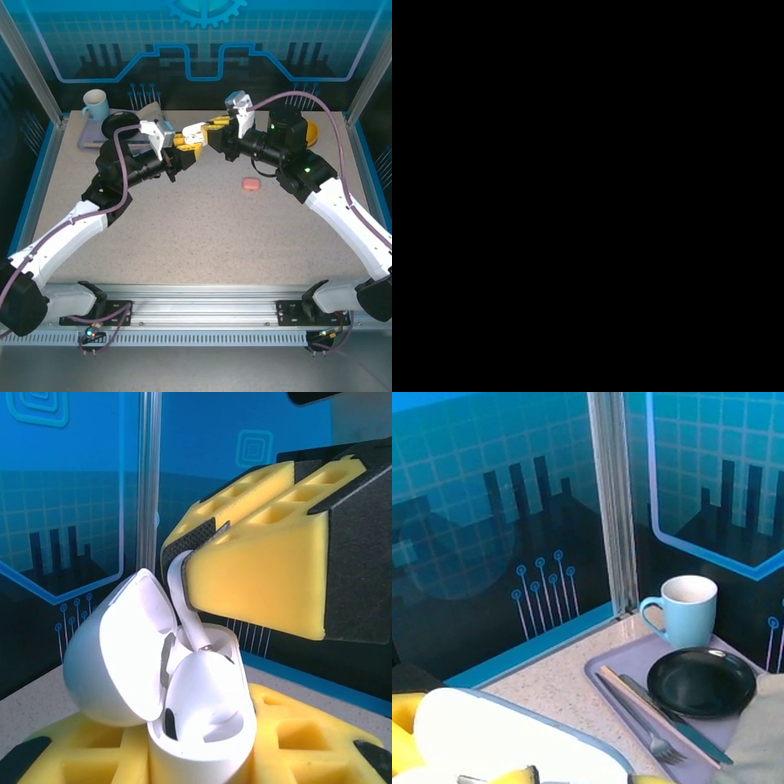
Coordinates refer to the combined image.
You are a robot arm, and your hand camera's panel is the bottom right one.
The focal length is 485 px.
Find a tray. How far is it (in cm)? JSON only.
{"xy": [619, 660], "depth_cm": 77.0}
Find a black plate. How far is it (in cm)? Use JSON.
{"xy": [700, 681], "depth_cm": 69.9}
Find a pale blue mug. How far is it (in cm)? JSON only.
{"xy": [684, 608], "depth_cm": 70.8}
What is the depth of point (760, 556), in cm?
64.8
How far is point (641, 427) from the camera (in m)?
0.740
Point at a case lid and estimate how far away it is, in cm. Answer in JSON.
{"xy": [512, 733], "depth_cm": 10.8}
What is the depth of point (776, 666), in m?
0.698
